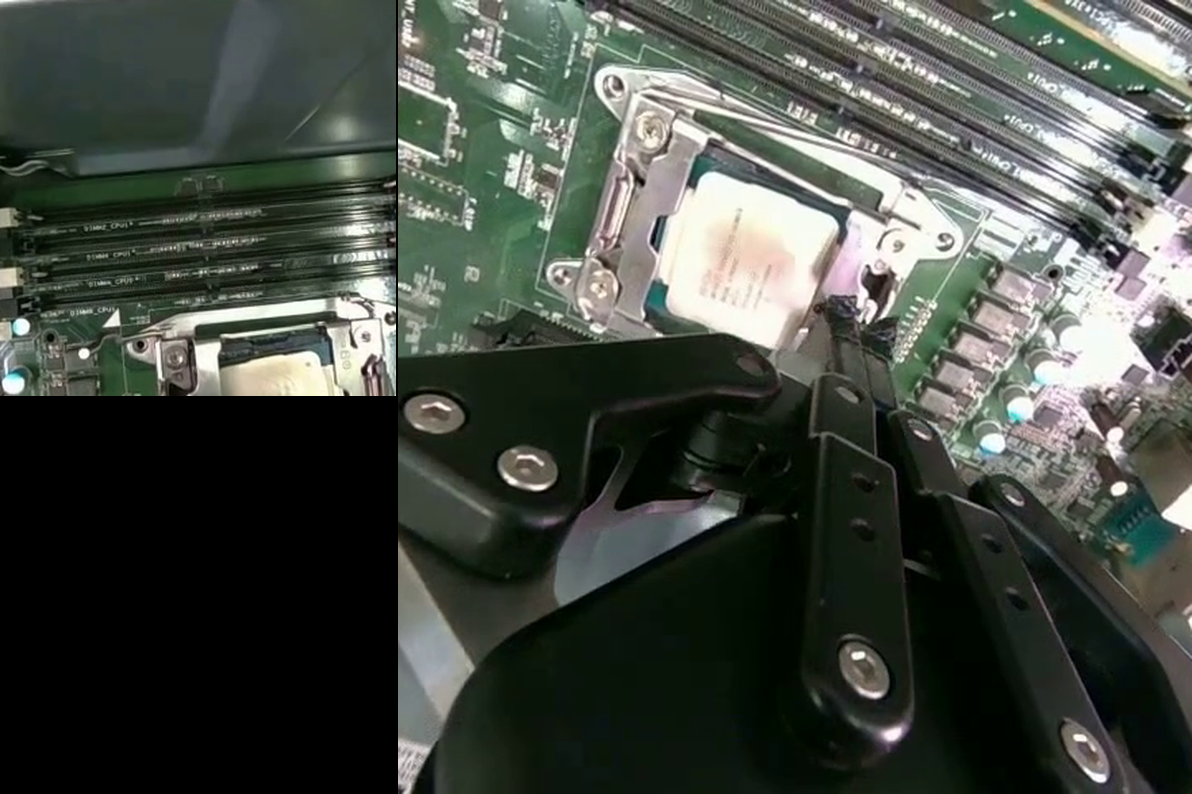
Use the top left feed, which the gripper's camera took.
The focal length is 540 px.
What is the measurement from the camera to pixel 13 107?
0.126 meters

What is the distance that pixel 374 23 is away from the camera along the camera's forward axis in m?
0.095

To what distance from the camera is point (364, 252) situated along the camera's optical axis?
0.200 metres

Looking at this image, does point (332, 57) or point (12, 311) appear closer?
point (332, 57)

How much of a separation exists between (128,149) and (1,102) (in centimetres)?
6.3

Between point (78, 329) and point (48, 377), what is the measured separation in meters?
0.021

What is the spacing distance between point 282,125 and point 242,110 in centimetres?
2.5

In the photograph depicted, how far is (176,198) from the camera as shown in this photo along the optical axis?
0.199 meters

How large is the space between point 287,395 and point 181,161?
0.300 feet

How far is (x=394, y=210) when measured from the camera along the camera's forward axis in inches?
7.89

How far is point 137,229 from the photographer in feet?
0.643

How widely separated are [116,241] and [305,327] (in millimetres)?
75

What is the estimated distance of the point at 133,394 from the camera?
7.47 inches

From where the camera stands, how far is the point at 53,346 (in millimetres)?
189

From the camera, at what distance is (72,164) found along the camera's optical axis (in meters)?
0.190

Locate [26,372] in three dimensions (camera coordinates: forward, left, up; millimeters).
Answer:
(186, 61, -62)

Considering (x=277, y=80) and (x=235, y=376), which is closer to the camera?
(x=277, y=80)

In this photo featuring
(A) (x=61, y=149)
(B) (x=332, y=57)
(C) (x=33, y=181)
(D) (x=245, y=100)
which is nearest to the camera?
(B) (x=332, y=57)

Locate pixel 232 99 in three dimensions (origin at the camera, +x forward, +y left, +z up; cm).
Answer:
(13.2, -0.8, 2.4)

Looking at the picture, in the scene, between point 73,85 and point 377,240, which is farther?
point 377,240

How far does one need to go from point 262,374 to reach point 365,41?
4.87 inches

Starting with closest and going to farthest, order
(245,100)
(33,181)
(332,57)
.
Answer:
(332,57) < (245,100) < (33,181)

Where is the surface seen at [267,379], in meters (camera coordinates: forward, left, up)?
(0.186, -0.025, -0.064)
